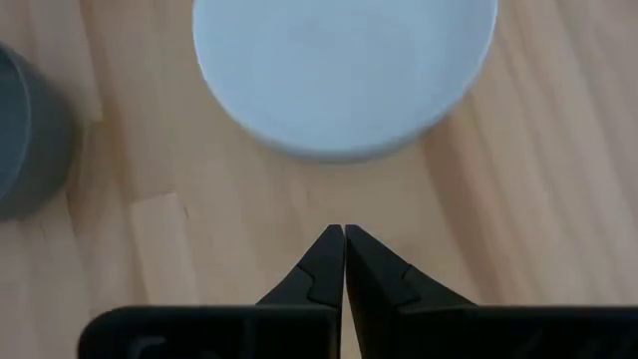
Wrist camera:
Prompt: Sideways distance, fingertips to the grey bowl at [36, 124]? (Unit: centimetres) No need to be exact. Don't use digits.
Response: left: twenty centimetres

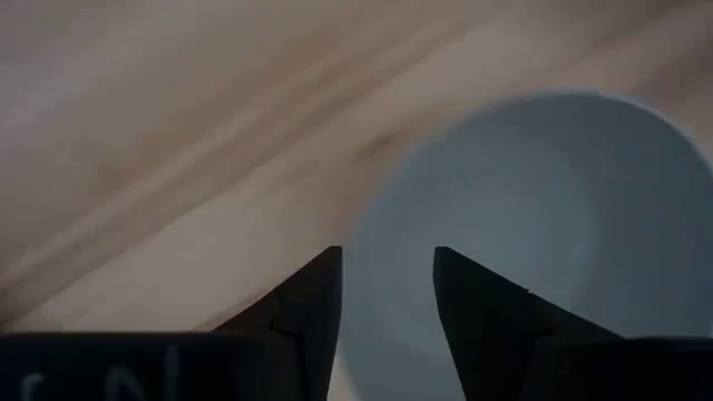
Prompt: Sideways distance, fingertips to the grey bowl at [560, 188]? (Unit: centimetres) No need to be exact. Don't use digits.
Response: right: nine centimetres

